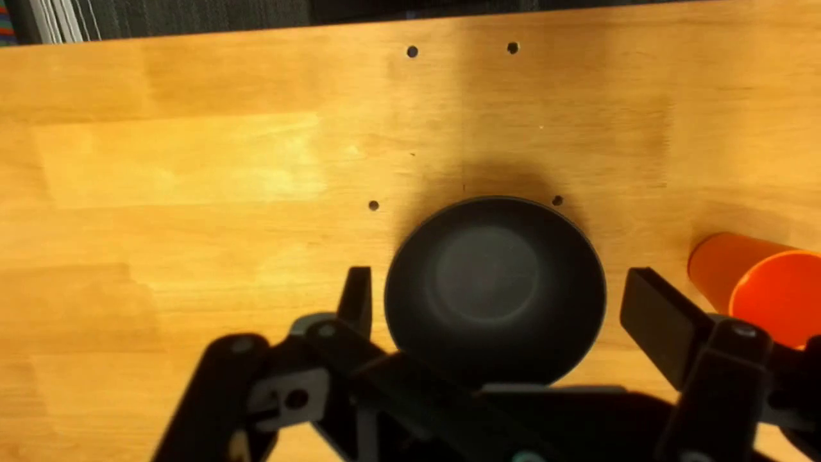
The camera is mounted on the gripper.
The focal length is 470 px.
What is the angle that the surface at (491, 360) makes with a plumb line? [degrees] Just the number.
30
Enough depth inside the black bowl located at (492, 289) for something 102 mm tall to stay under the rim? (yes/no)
no
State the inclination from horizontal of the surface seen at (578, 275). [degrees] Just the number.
66
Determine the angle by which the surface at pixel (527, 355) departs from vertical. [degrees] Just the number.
25
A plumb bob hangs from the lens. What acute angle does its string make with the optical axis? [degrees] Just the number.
16
